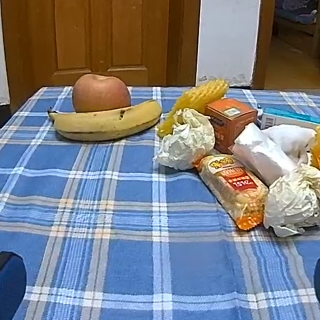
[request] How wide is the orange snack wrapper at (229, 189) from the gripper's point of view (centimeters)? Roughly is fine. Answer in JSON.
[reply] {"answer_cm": 4}
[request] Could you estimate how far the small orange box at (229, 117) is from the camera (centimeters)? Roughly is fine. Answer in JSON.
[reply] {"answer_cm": 36}
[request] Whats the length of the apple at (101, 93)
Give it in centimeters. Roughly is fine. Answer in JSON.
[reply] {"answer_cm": 7}
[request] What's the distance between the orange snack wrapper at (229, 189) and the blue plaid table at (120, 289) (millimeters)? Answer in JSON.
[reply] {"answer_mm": 131}
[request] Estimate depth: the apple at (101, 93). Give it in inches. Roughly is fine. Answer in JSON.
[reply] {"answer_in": 16}
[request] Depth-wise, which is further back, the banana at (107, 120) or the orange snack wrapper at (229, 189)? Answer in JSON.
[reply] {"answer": "banana"}
